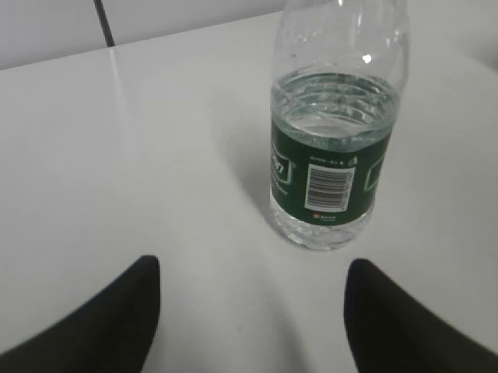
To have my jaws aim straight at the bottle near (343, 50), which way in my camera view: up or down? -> Up, in its own frame.
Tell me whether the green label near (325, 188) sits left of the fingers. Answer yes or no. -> No.
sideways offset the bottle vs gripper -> Just about 0.096 m to the right.
